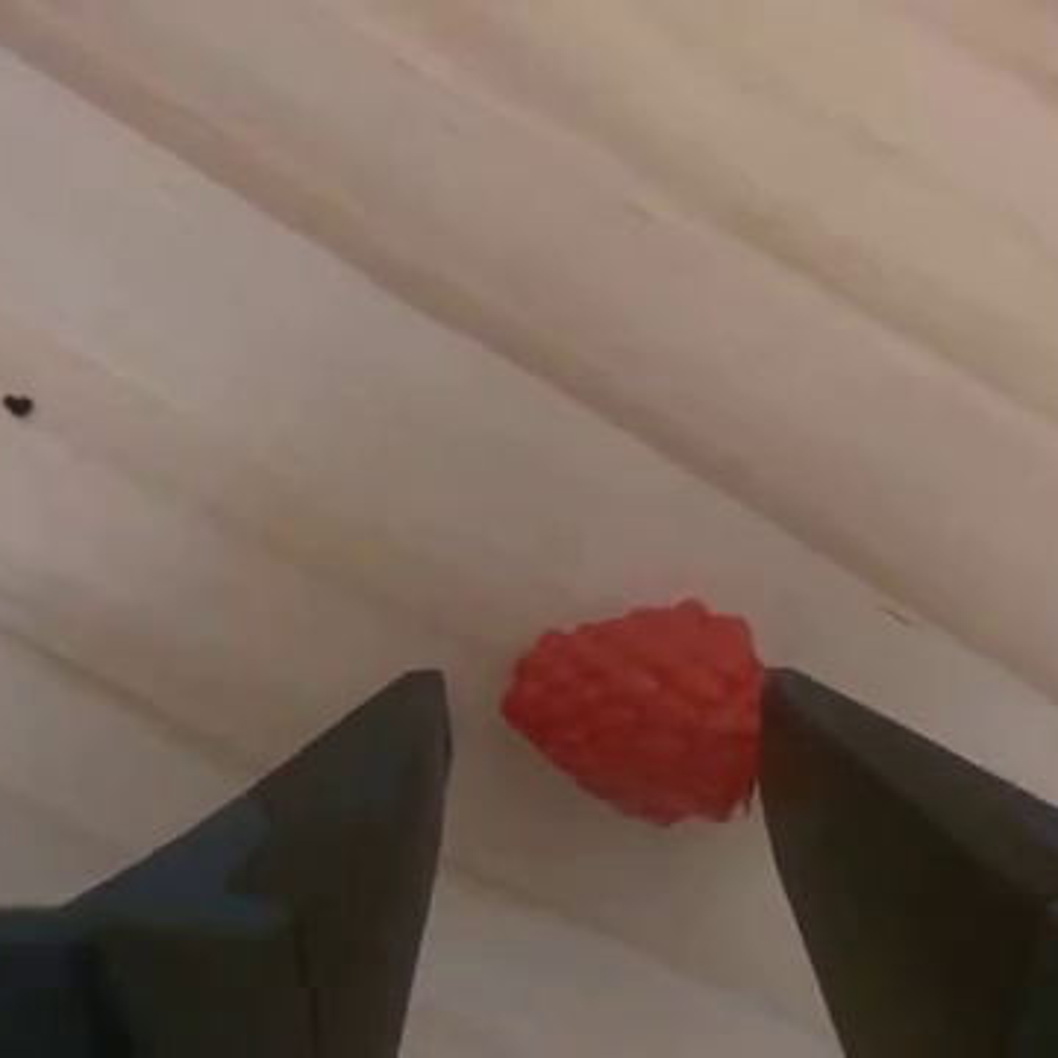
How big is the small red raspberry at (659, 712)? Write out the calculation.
Physical span ≈ 2.7 cm
Edges: (504, 712), (759, 712)
Apparent span = 759 - 504 = 255 px
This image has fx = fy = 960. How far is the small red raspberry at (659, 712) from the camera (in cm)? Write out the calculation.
Depth = focal length * physical span / apparent span = 960 * 2.7 / 255 = 10.2 cm
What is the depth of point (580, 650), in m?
0.102
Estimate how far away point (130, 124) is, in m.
0.101
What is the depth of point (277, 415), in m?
0.104
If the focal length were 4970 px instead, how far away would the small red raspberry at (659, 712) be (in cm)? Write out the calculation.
Depth = focal length * physical span / apparent span = 4970 * 2.7 / 255 = 52.6 cm
